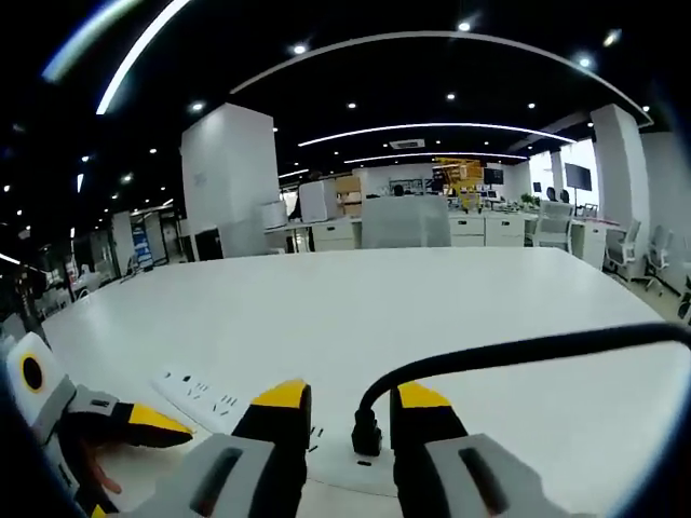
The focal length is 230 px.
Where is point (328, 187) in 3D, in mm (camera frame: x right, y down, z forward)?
(-198, -858, 2127)

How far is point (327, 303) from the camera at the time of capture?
0.35 m

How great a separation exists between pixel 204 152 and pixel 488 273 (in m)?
3.17

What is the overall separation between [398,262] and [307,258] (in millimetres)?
293

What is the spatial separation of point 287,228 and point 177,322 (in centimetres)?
189.9

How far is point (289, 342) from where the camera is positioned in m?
0.25

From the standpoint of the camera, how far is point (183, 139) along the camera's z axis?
7.198 ft

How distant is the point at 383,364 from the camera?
0.20 metres

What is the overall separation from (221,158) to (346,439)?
115.45 inches

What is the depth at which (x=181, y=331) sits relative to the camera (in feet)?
0.95

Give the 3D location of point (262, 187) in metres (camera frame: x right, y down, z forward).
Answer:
(-1.165, -1.182, 2.780)

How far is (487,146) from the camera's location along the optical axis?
14.775 feet

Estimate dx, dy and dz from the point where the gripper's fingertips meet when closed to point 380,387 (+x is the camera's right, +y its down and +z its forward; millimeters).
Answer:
(2, -6, -39)

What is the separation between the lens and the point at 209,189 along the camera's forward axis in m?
2.32

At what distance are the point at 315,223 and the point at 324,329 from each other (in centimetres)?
193.2

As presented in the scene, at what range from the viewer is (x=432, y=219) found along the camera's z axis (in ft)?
3.39

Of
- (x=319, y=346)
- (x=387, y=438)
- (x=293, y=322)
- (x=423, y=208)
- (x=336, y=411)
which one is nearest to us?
(x=387, y=438)

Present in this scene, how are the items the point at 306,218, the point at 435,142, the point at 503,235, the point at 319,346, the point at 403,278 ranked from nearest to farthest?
the point at 319,346, the point at 403,278, the point at 503,235, the point at 306,218, the point at 435,142

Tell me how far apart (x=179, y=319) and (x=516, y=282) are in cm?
61.8

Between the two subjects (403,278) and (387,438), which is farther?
(403,278)

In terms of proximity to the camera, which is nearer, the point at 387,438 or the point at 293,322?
the point at 387,438

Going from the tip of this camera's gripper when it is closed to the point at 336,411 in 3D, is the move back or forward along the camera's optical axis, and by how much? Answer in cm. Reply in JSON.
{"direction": "forward", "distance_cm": 2.4}

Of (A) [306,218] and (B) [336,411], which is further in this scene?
(A) [306,218]

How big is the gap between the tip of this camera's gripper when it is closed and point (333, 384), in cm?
7.2

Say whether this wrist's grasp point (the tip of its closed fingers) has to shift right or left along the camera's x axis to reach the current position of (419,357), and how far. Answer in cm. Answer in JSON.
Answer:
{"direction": "right", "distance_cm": 5.7}

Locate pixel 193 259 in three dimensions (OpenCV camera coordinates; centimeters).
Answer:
(-233.7, -22.3, 286.4)

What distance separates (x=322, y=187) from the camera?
2033 millimetres
